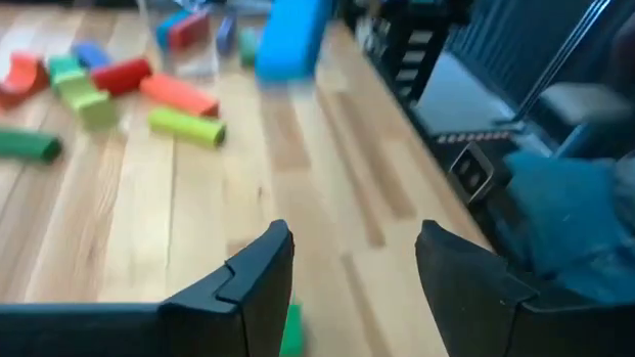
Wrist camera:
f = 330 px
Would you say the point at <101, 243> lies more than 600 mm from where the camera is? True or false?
false
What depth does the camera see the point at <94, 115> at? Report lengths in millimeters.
around 325 mm
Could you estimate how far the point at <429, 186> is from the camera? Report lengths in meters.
around 0.345 m
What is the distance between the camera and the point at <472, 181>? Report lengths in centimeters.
around 31.3 cm
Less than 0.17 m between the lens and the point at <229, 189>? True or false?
false
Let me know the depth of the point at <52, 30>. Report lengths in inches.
around 17.6 in
